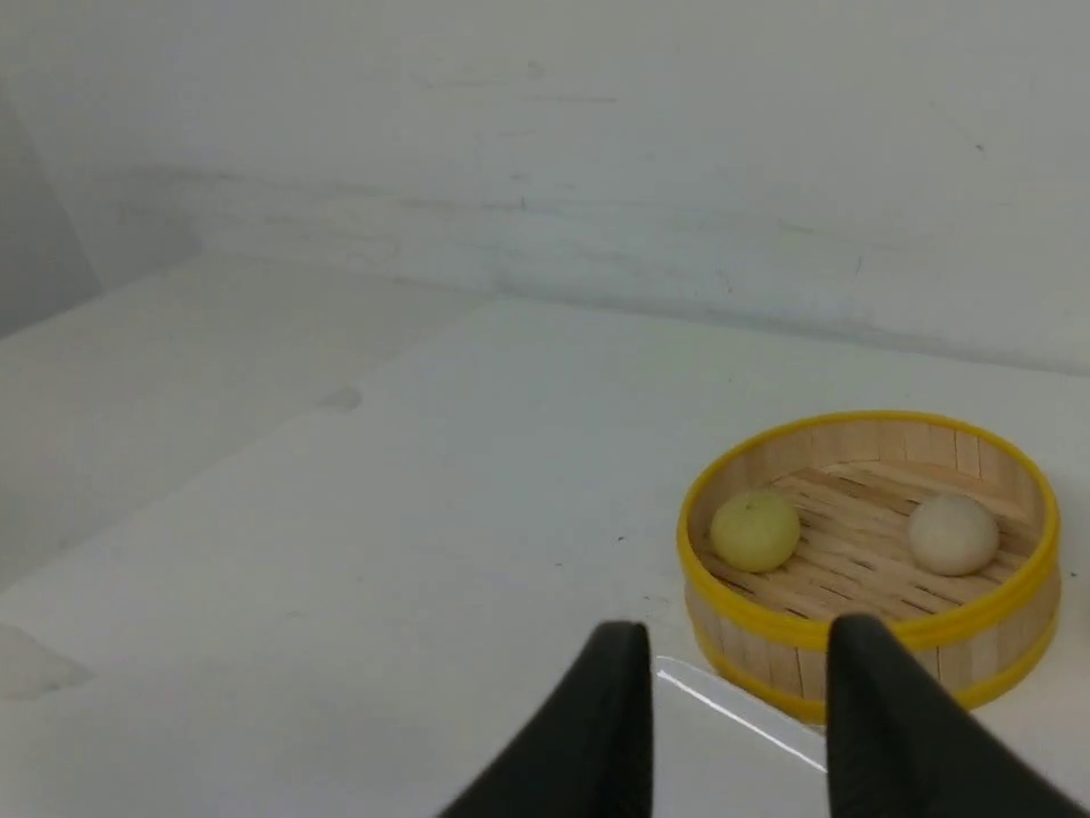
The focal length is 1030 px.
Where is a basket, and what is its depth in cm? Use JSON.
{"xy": [857, 464], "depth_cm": 70.7}
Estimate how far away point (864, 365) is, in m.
0.895
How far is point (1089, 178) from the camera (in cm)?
74.4
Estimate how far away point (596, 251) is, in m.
1.072
